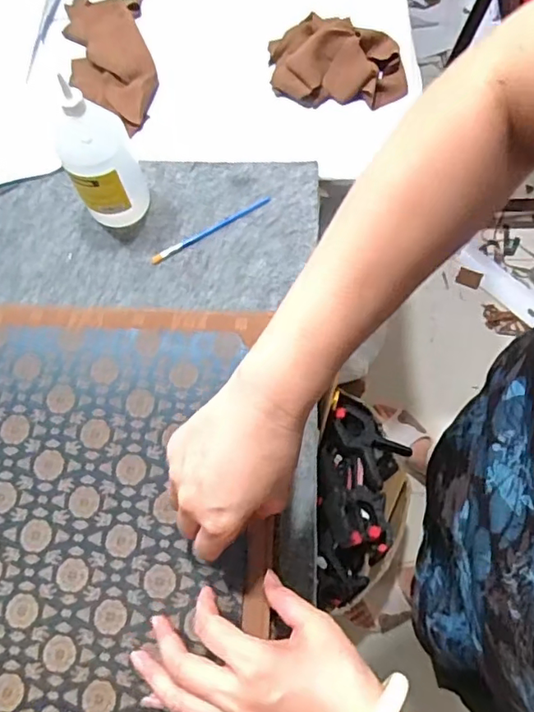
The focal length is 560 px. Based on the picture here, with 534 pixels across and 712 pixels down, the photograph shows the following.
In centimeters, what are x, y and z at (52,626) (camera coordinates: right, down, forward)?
(-16.1, 20.3, 42.2)

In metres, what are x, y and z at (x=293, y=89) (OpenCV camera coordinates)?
(0.037, -0.368, 0.769)

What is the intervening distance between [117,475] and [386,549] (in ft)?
2.317

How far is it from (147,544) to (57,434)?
11.9 cm

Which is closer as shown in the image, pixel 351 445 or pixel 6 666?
pixel 6 666

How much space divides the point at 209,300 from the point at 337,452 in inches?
20.35

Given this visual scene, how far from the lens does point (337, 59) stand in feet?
2.510

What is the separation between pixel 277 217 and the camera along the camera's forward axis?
27.29 inches

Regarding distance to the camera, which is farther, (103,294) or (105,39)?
(105,39)

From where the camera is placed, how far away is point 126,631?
418mm

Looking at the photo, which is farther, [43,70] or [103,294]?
[43,70]

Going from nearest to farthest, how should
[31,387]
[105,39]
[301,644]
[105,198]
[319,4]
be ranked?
[301,644] → [31,387] → [105,198] → [105,39] → [319,4]

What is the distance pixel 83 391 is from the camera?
1.583 feet

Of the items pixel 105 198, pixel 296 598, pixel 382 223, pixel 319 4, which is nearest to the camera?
pixel 382 223

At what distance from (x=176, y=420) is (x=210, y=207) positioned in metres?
0.345

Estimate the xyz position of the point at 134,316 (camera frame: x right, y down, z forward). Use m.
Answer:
(-0.118, -0.035, 0.497)

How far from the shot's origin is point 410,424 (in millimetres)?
1338

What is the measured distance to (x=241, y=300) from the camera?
665 millimetres

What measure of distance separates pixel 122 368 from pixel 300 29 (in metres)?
0.595

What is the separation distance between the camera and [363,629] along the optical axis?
117.0 centimetres

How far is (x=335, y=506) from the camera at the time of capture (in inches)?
38.21

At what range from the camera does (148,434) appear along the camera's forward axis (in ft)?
1.528

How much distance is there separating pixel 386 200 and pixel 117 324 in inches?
11.00
